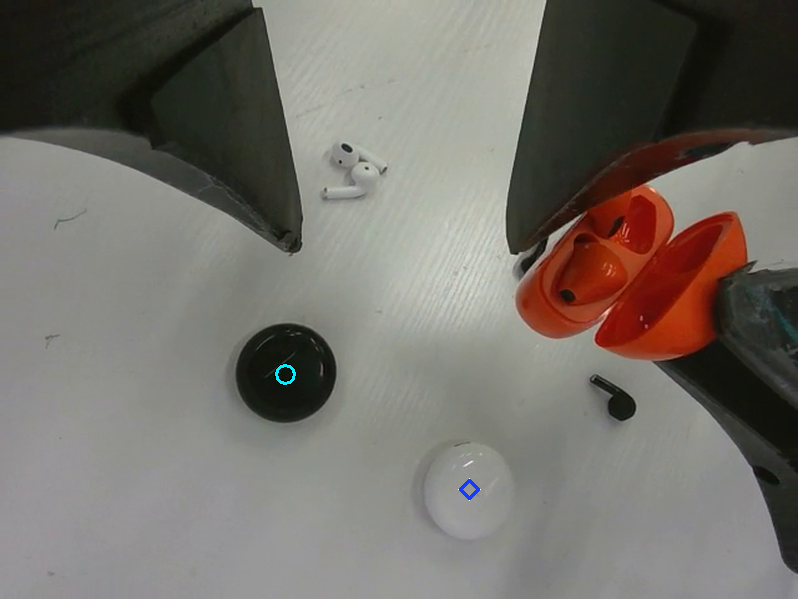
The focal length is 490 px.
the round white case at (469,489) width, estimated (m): 0.050
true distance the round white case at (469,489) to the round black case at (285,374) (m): 0.112
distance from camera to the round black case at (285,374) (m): 0.235
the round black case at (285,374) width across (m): 0.048
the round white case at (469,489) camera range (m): 0.253
